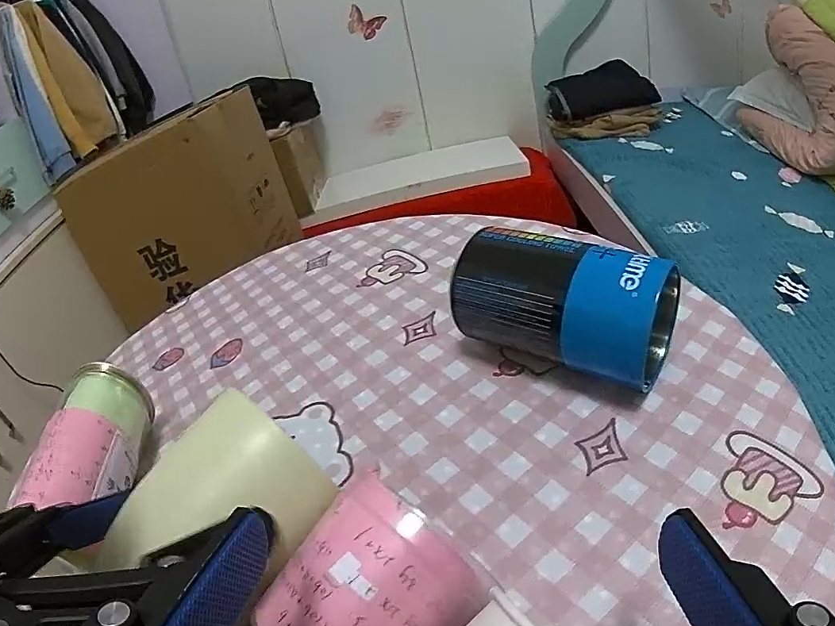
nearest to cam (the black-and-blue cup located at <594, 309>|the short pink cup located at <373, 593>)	short pink cup
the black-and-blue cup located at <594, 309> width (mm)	59
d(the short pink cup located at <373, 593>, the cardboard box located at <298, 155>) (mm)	1367
